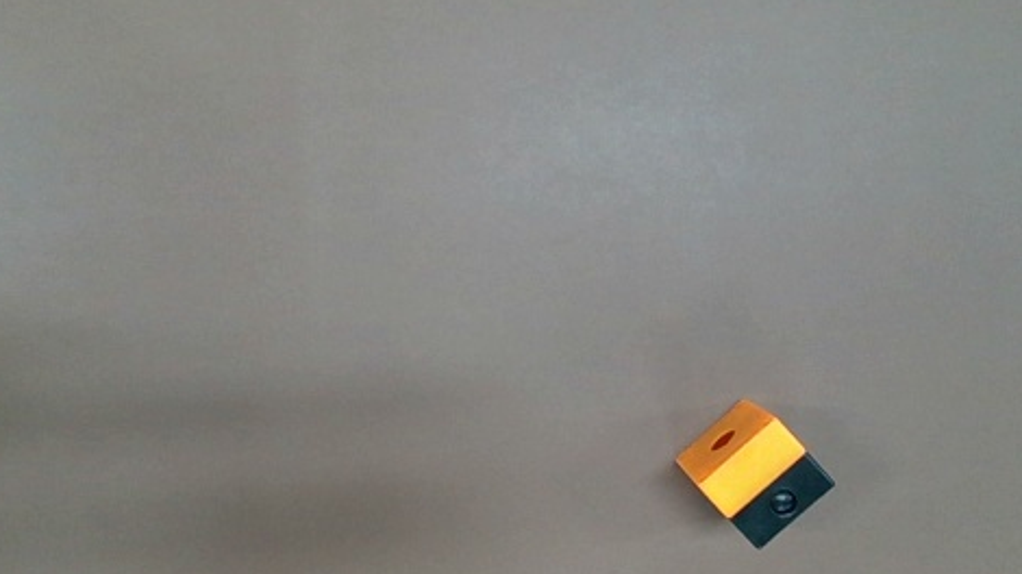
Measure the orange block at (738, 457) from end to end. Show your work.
True size: about 7.1 cm
Opposite edges: (701, 491), (779, 421)
Size in pixels = sqrt((779 - 701)^2 + (491 - 421)^2) = 105 px
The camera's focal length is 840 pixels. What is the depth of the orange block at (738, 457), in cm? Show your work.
Distance = focal length * true size / size in pixels = 840 * 7.1 / 105 = 56.8 cm
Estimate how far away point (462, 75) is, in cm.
61.7
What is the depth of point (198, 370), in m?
0.653
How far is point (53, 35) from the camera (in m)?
0.620
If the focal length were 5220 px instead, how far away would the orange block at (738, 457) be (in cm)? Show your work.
Distance = focal length * true size / size in pixels = 5220 * 7.1 / 105 = 353.0 cm
